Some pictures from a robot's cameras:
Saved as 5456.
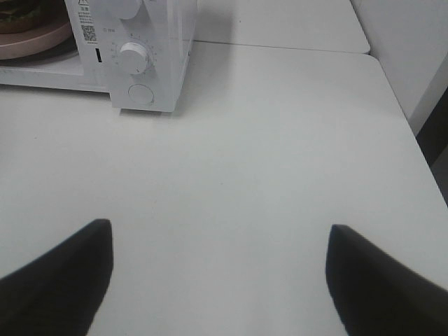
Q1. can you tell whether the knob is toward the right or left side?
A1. Left.

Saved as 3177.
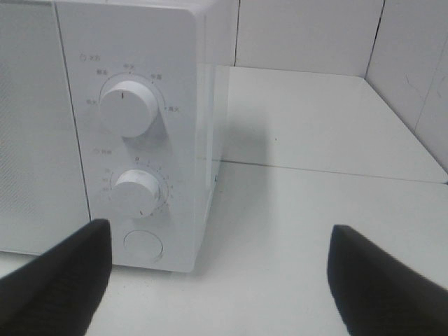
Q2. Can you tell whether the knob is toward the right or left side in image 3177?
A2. Left.

